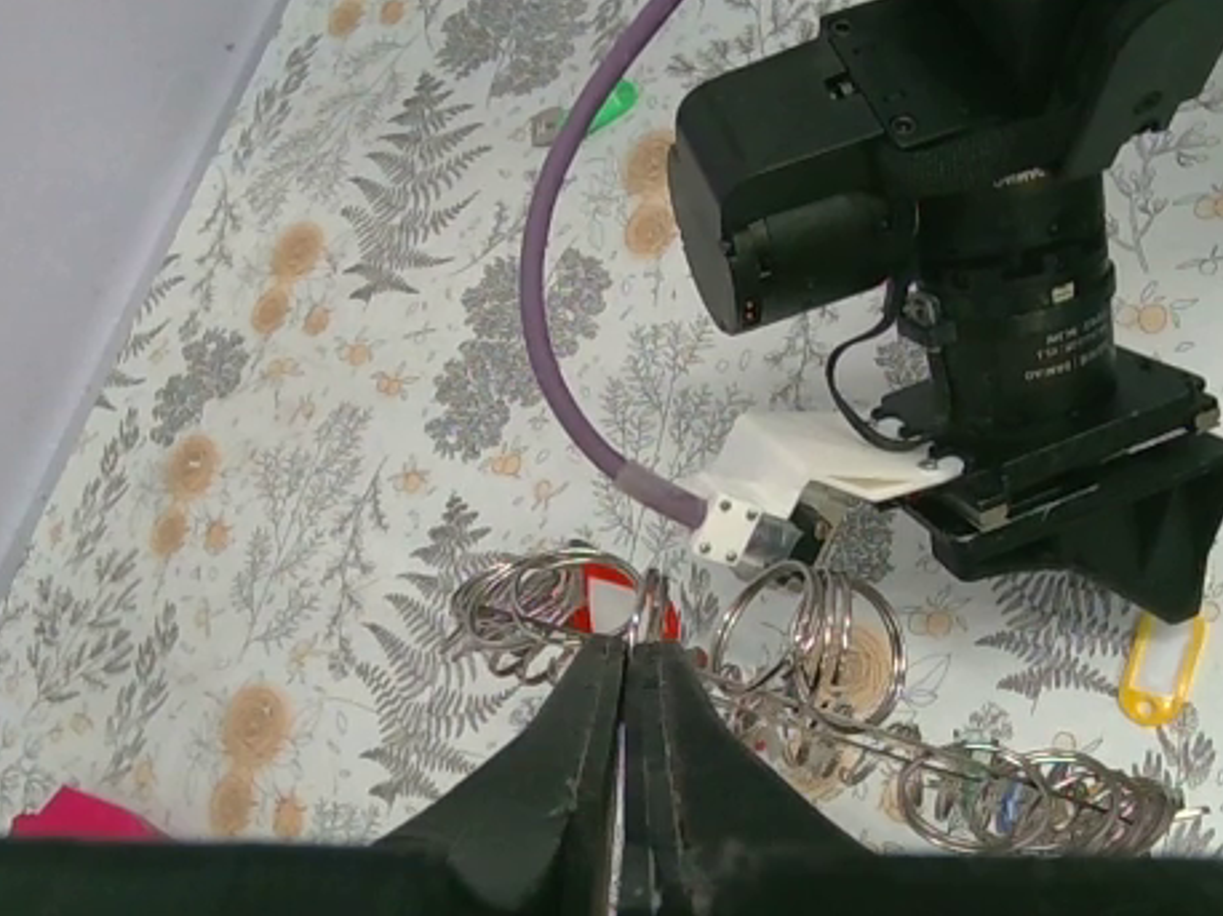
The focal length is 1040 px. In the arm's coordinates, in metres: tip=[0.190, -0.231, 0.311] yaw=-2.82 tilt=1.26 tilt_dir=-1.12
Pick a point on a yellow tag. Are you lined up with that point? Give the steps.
Yellow tag: pixel (1146, 703)
Spot straight below the gripper: (910, 822)
Offset right in the image ≈ 0.090 m
Offset up in the image ≈ 0.040 m
Image right, in the arm's axes = (cos(yaw), sin(yaw)) = (cos(-2.82), sin(-2.82)) = (-0.949, -0.316)
Image up, in the arm's axes = (-sin(yaw), cos(yaw)) = (0.316, -0.949)
Move = offset right × image right + offset up × image up = 0.090 × (-0.949, -0.316) + 0.040 × (0.316, -0.949) = (-0.073, -0.066) m
Target = tip + move = (0.190, -0.231) + (-0.073, -0.066) = (0.117, -0.297) m
Length of the move = √((-0.073)² + (-0.066)²) = 0.098 m
Lined up (within 0.02 m)? 0.098 ≥ 0.02, so no
